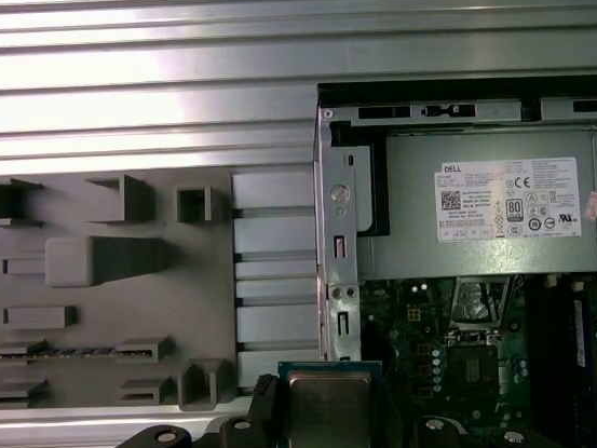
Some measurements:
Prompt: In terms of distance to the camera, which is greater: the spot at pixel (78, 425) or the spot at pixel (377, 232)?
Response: spot at pixel (78, 425)

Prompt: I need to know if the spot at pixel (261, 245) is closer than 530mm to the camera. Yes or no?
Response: Yes

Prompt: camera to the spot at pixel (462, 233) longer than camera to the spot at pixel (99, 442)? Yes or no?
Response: No

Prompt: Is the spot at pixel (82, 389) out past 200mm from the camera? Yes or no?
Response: Yes

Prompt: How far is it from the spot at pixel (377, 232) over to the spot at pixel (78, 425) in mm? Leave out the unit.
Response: 339

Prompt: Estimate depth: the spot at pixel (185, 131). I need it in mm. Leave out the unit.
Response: 393

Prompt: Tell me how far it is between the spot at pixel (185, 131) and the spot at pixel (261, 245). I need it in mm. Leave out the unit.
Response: 126

